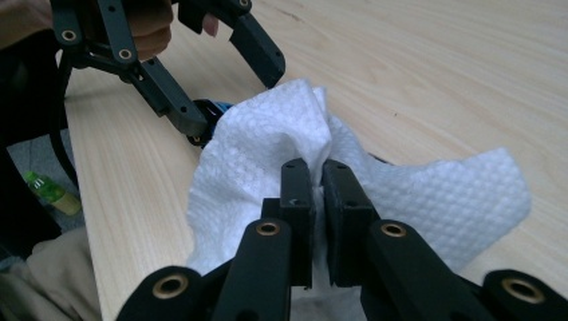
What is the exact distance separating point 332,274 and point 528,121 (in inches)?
7.62

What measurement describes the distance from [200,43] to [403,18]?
22.6 centimetres

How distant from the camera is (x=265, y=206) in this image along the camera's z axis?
0.08 metres

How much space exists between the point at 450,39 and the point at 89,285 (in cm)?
39.4

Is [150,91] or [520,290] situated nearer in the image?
[520,290]

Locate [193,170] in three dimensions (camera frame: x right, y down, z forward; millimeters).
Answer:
(-64, 7, 205)

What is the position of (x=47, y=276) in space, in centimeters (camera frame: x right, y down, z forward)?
(-20.8, 10.2, 25.4)

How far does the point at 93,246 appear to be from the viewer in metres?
0.18

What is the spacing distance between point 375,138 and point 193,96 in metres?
0.17

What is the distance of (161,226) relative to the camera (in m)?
0.18

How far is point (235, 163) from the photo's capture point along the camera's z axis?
0.377 ft

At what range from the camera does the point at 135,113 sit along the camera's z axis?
10.36 inches

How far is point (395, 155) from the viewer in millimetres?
188

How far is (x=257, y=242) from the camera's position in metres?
0.06

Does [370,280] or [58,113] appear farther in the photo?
[58,113]

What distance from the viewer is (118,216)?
0.19 metres

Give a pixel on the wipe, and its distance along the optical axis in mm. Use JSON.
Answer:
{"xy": [268, 141], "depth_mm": 107}

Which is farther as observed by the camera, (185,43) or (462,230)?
(185,43)
